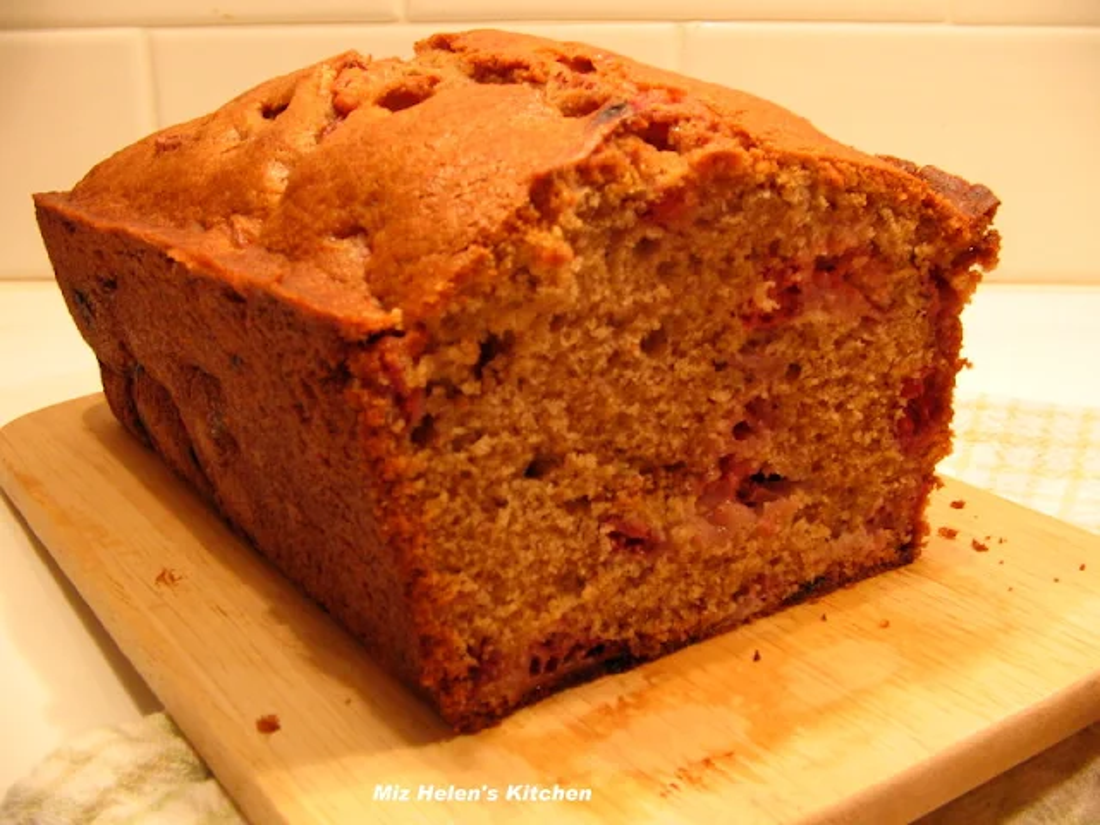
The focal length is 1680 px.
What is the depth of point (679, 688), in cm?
32.1
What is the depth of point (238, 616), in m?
0.338
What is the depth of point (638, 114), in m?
0.304
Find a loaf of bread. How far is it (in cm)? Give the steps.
Position in the image: (531, 348)
Edge pixels: (64, 293), (951, 396)
Span in the image = sqrt((951 - 64)**2 + (396 - 293)**2) = 893 px
Physical span ~ 17.0 cm
Depth = focal length * physical span / span in the image = 1680 * 17.0 / 893 = 32.0 cm
